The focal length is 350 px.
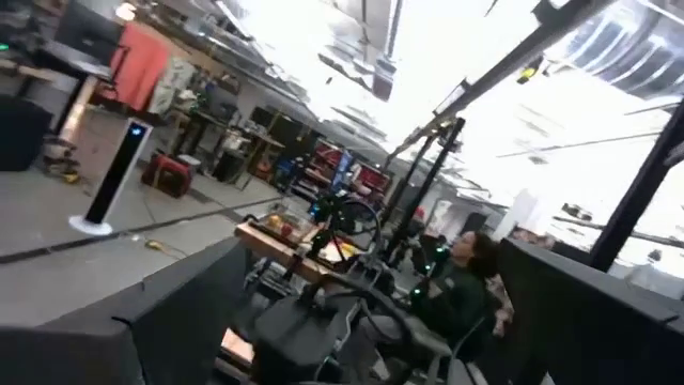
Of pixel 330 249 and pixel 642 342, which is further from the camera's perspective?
pixel 330 249

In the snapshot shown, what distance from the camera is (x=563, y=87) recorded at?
10.525ft

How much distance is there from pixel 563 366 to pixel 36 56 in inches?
164.18

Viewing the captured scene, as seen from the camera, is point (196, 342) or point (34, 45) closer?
point (196, 342)

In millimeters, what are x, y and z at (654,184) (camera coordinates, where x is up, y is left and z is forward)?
(21, -602, 663)

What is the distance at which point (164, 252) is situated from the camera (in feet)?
9.379

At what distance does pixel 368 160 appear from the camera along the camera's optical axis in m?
5.301

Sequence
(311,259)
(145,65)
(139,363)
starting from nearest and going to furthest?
(139,363) → (311,259) → (145,65)

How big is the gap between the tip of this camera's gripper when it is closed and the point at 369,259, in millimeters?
437

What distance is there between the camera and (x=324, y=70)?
16.930 ft

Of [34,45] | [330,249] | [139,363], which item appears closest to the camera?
[139,363]

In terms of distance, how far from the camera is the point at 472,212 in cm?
477.1

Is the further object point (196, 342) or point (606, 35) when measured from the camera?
point (606, 35)

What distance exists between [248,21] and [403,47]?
7.792 ft

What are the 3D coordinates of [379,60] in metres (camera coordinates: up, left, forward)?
(1.780, -0.473, 4.557)

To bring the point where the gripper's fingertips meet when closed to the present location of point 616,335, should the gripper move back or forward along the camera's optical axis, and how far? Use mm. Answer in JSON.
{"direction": "back", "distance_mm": 44}

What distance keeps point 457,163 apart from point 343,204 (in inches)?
134.36

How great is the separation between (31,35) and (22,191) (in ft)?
4.681

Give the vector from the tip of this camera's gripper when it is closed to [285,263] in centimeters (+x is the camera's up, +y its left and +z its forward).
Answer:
(-32.1, 30.0, 161.7)

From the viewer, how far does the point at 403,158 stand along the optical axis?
17.233ft

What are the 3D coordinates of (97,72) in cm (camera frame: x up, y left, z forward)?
(125.7, 251.6, 349.4)

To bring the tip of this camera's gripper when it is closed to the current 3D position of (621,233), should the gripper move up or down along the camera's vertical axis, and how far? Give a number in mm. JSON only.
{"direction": "down", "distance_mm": 57}

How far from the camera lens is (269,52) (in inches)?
206.77

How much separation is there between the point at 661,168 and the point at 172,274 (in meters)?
0.875

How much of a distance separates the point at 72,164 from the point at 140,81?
186.1 cm

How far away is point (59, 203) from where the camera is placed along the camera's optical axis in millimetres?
2732

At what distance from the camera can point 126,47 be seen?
373.6 cm
